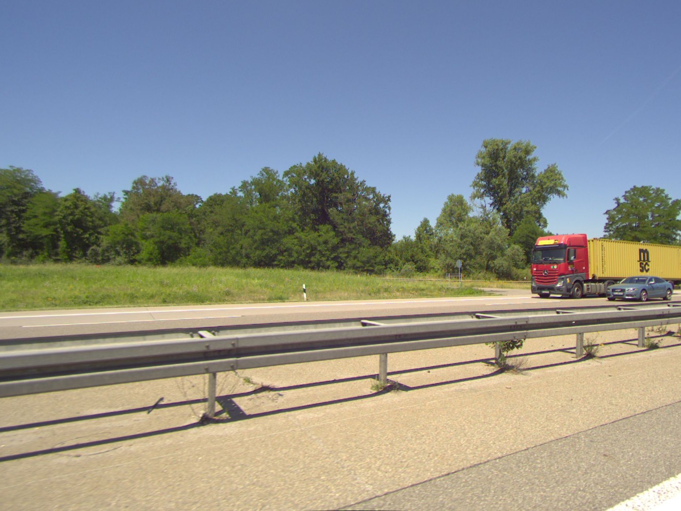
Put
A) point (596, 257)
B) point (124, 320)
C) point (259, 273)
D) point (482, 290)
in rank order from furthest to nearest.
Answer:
point (259, 273), point (482, 290), point (596, 257), point (124, 320)

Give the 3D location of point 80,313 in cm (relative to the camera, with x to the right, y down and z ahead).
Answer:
(-880, 188, 1458)

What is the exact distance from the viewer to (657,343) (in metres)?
7.79

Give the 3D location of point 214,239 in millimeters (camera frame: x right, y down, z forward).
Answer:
(-23421, -2775, 79036)

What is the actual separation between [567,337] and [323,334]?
6461 mm

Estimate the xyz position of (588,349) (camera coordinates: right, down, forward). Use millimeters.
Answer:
(4082, 1487, 6729)

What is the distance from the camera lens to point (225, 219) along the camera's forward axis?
77271mm

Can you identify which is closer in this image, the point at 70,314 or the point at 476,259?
the point at 70,314

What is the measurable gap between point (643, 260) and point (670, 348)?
1087 inches

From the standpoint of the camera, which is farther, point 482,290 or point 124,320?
point 482,290

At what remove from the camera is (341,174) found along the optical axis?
79.7m

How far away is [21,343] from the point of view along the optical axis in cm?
823

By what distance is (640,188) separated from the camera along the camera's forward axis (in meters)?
76.8

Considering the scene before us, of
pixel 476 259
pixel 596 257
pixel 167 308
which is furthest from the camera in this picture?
pixel 476 259

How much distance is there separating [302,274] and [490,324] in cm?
2986

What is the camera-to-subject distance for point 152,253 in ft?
254

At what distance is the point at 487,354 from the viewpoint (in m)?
6.69

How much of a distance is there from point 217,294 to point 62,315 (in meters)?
11.6

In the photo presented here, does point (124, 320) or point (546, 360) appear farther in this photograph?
point (124, 320)

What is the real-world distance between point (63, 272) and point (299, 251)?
50.1 m

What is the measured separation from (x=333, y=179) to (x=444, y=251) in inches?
969

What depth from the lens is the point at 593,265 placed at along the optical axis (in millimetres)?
26441

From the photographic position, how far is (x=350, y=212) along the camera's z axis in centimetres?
7932
